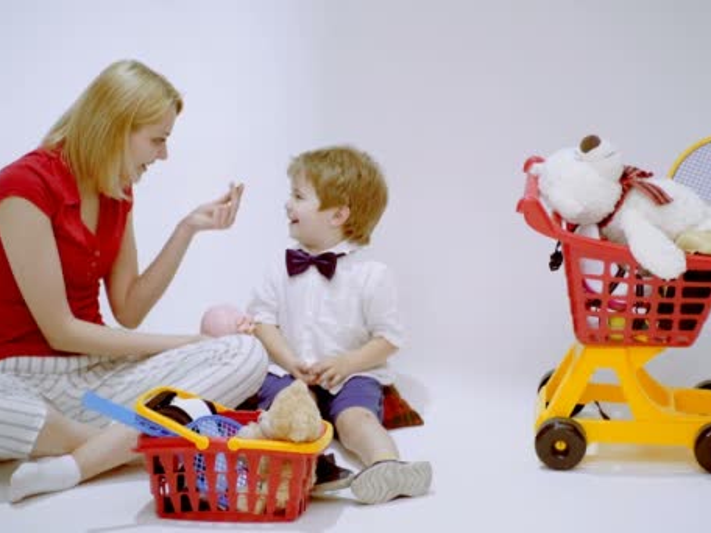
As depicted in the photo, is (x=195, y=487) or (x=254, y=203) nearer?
(x=195, y=487)

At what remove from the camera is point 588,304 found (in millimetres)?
2246

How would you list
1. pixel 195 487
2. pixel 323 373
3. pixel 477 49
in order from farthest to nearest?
pixel 477 49, pixel 323 373, pixel 195 487

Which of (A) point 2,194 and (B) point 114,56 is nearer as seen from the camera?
(A) point 2,194

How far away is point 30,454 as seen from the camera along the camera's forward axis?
6.98ft

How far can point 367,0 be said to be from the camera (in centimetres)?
331

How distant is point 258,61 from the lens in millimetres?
3450

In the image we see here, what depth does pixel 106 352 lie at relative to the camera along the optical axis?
2.24 metres

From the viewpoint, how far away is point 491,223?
318 cm

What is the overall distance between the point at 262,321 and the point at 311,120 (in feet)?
3.23

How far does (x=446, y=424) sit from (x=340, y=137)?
114 cm

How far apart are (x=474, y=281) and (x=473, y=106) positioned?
0.57 metres

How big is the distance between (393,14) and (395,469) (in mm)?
1785

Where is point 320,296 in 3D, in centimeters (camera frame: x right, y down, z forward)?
(-9, 8, 255)

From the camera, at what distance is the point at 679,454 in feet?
7.55

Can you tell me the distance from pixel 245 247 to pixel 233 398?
3.47ft

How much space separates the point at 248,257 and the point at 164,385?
1.09 metres

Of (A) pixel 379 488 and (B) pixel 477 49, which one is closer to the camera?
(A) pixel 379 488

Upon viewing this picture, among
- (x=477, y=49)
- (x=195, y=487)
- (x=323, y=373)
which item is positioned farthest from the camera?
(x=477, y=49)

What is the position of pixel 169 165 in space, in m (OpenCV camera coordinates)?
(-0.64, -0.35, 3.48)

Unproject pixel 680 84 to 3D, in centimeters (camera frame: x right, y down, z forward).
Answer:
(101, -56, 308)

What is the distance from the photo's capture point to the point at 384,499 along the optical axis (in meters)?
2.02

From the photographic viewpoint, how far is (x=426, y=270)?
124 inches
